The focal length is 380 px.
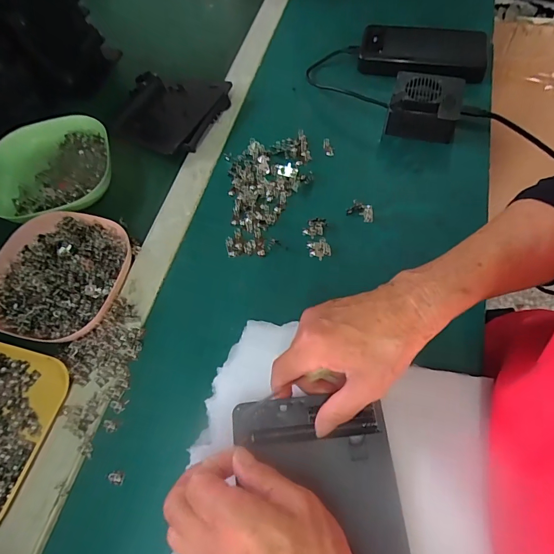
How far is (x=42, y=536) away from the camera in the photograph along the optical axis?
28.8 centimetres

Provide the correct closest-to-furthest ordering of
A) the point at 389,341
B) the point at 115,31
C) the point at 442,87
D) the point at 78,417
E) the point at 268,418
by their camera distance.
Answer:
the point at 389,341, the point at 268,418, the point at 78,417, the point at 442,87, the point at 115,31

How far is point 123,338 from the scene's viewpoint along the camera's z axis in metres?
0.349

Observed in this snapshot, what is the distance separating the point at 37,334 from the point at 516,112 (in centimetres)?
97.0

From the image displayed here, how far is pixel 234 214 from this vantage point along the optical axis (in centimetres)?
41.2

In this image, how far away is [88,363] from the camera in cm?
34.2

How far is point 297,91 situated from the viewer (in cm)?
49.3

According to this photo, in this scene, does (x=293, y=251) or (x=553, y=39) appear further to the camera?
(x=553, y=39)

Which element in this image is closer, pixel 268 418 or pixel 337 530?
pixel 337 530

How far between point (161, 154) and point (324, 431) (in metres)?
0.347

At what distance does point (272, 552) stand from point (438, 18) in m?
1.254

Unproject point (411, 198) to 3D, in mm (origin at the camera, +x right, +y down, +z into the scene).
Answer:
(144, -84, 411)

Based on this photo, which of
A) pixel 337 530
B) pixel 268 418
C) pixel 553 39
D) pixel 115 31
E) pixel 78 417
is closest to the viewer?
pixel 337 530

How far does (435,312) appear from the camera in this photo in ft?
0.834

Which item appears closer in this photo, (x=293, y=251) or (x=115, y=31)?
(x=293, y=251)

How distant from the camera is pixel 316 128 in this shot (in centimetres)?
45.8

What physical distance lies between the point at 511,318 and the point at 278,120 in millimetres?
332

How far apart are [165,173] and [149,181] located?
0.021 m

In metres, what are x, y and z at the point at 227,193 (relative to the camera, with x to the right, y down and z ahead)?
(-0.055, -0.093, 0.429)

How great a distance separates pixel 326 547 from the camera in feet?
0.656

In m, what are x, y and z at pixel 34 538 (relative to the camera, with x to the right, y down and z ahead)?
(-0.182, 0.196, 0.288)

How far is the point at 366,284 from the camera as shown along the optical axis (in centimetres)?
37.1

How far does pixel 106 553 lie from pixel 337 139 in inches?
17.56
